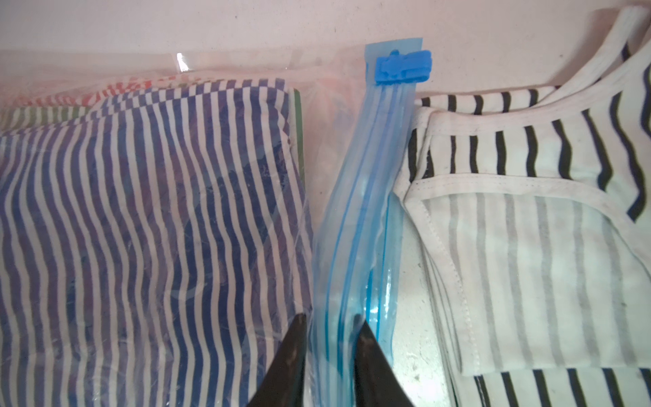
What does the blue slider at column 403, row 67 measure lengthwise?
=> 34 millimeters.
